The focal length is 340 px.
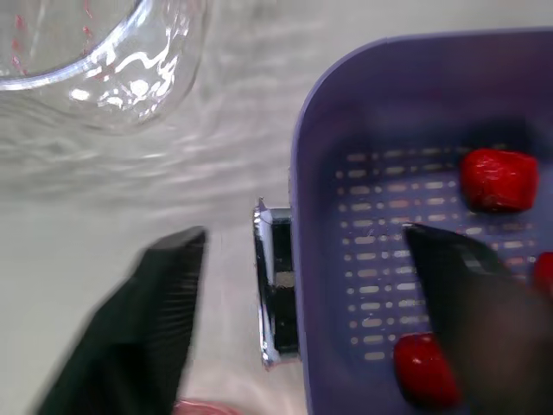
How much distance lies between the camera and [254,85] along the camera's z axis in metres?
0.157

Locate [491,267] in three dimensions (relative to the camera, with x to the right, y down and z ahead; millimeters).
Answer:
(44, 12, 69)

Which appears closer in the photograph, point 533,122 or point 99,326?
point 99,326

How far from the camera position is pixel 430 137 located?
5.76 inches

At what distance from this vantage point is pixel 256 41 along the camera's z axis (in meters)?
0.158

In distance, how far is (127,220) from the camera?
0.513ft

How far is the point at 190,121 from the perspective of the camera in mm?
157

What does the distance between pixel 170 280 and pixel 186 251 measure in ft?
0.048

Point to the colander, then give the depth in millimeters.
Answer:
[406, 217], 148 millimeters

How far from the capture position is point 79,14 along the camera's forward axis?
0.160 m

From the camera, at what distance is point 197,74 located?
15.8 centimetres

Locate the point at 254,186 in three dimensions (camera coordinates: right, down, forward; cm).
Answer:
(-1.0, -1.1, 15.6)

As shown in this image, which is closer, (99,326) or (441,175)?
(99,326)

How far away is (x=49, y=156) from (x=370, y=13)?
165 millimetres

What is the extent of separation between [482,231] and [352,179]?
62mm

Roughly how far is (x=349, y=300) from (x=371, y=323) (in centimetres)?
1.4

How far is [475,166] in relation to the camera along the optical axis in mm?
138
